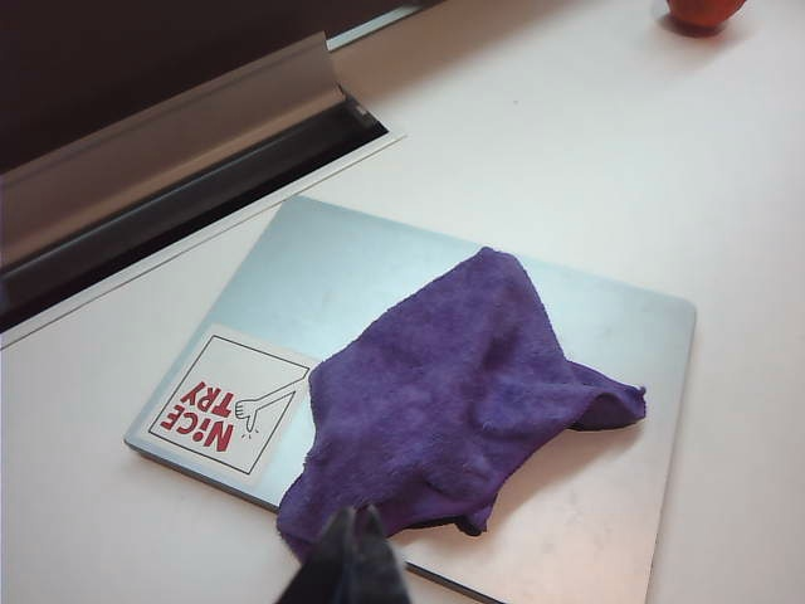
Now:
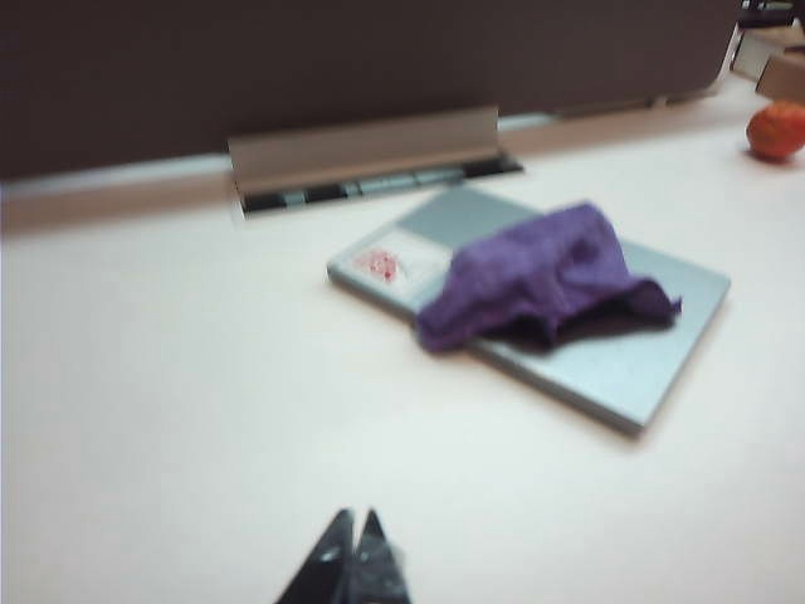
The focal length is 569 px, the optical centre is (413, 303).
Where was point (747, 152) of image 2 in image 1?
[668, 22]
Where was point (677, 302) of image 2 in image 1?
[639, 393]
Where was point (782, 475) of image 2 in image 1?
out of view
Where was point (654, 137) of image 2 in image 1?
[546, 18]
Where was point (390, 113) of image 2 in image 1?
[163, 85]
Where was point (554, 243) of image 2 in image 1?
[455, 370]
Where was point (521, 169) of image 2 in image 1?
[379, 131]
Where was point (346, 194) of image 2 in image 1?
[135, 245]
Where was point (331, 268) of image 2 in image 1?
[134, 446]
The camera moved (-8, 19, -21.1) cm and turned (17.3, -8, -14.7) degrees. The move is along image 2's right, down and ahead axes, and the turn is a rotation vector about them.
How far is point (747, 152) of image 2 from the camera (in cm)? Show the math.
In image 1: (668, 22)
Lens distortion: small
Without the rotation = (668, 22) rotated by (-17.3, 8, 14.7) degrees = (787, 279)
Disparity in y = 279 - 152 = 127 px
Pixels from centre = 279 - 303 = -24 px
Depth = (focal length * move down - pixels from centre * move ahead) / disparity = (569 * 19 - (-24) * (-21.1)) / 127 = (10811 - 506.4) / 127 = 10304.6 / 127 = 81.1 cm
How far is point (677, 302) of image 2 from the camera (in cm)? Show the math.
In image 1: (639, 393)
Lens distortion: small
Without the rotation = (639, 393) rotated by (-17.3, 8, 14.7) degrees = (710, 677)
Disparity in y = 677 - 302 = 375 px
Pixels from centre = 677 - 303 = 374 px
Depth = (focal length * move down - pixels from centre * move ahead) / disparity = (569 * 19 - 374 * (-21.1)) / 375 = (10811 - (-7891.4)) / 375 = 18702.4 / 375 = 49.9 cm
